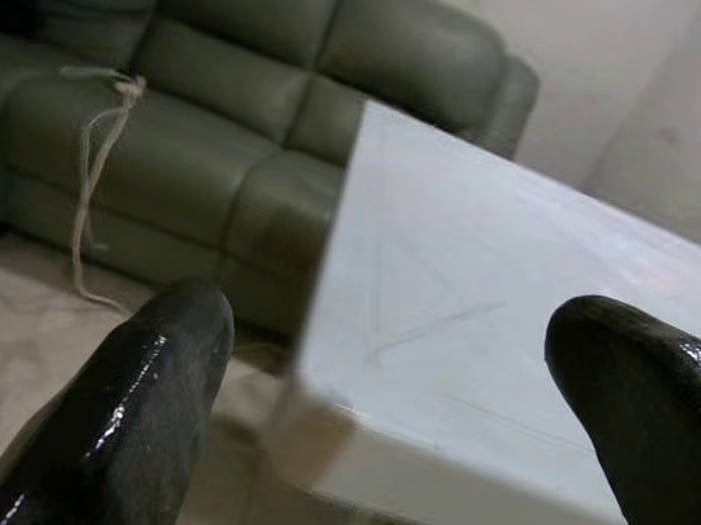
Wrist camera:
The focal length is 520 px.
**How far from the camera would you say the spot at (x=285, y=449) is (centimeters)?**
19.3 cm

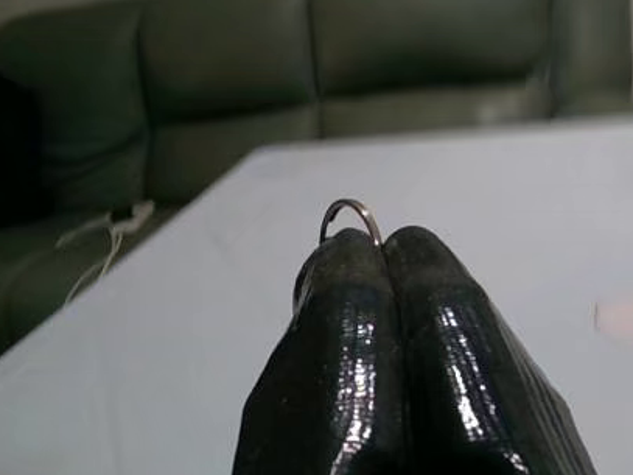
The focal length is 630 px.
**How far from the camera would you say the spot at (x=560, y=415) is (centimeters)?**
6.5 cm

